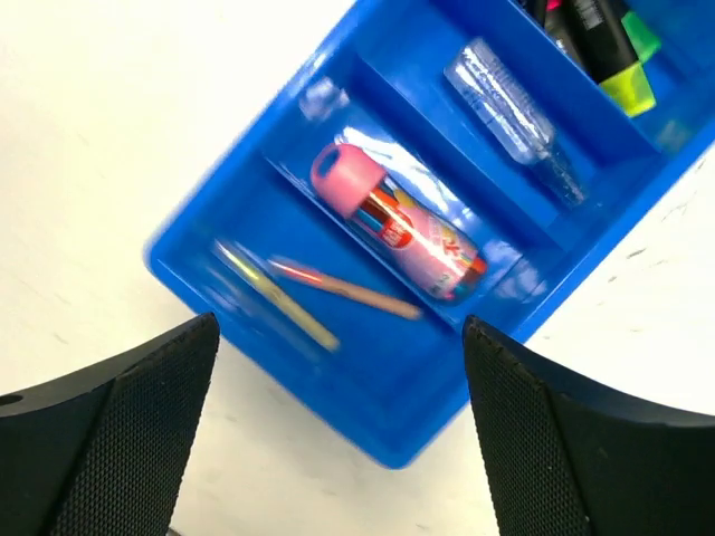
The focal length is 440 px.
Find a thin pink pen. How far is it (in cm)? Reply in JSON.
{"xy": [346, 288], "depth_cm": 32.6}
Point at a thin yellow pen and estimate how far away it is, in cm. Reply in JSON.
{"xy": [279, 296], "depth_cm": 32.5}
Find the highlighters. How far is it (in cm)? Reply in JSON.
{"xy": [609, 50], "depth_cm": 28.8}
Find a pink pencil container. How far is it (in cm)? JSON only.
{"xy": [397, 223], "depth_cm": 28.4}
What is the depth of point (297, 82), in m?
0.235
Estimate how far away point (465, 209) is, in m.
0.326
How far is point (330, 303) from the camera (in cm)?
33.4
